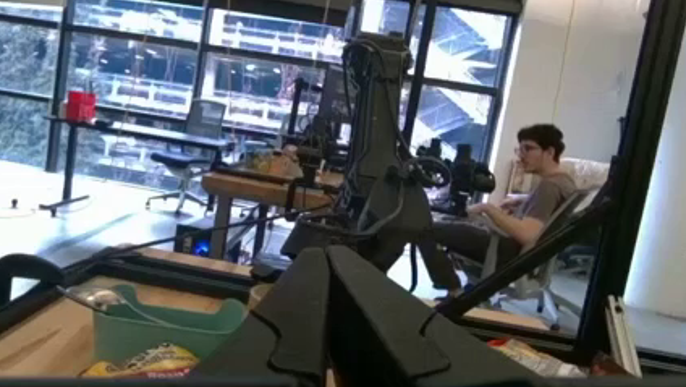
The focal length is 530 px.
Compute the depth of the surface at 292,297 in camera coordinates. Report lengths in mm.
81
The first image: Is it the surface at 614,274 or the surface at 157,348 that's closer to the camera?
surface at 157,348
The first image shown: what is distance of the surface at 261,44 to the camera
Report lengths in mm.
4353
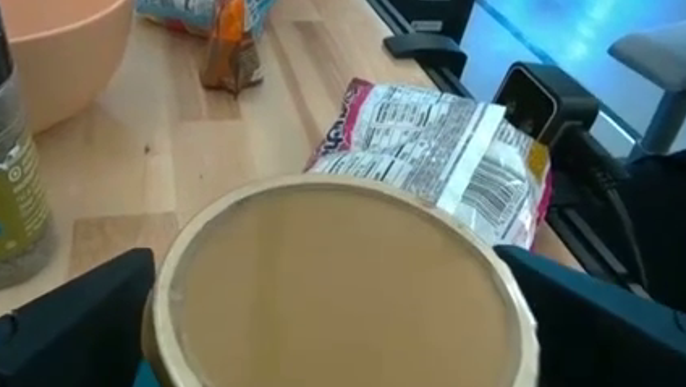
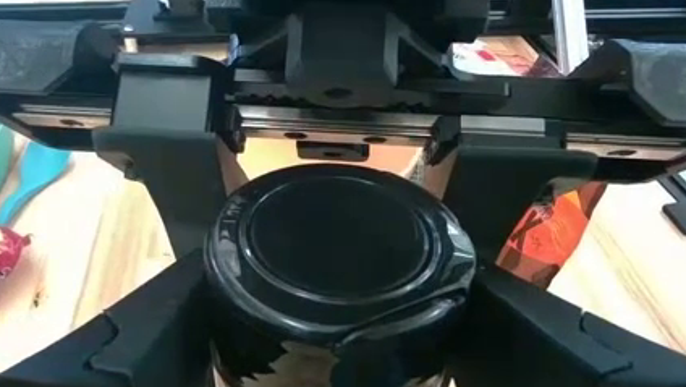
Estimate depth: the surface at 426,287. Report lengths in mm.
81
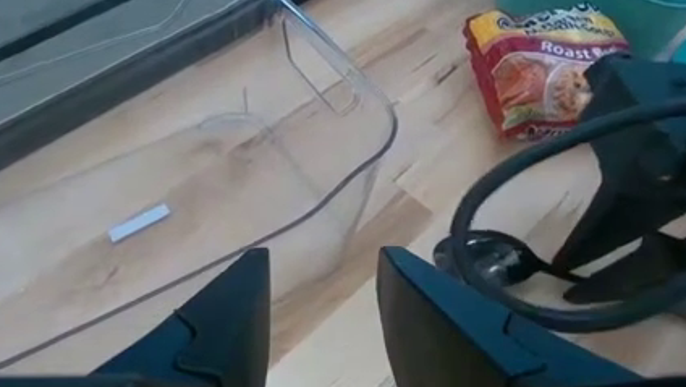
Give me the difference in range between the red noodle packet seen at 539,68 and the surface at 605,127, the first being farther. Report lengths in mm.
151
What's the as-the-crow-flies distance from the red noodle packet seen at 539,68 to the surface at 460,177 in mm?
87
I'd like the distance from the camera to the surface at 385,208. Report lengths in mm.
341
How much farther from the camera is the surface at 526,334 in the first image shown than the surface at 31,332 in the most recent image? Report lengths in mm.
542
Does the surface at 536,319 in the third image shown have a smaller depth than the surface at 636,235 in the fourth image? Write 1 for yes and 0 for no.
1
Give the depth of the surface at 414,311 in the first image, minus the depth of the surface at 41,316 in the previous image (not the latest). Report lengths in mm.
-196
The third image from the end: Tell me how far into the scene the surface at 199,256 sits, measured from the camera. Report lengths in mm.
82
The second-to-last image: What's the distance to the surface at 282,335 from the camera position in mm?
73
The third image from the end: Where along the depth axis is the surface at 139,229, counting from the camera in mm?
231
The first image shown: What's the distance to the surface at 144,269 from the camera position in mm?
774
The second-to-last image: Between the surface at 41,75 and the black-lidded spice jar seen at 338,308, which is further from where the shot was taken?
surface at 41,75
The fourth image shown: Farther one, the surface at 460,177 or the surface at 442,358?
surface at 460,177
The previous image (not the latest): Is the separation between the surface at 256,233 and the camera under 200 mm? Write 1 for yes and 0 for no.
1
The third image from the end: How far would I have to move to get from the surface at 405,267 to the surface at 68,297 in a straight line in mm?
56
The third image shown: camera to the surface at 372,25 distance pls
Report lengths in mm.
104
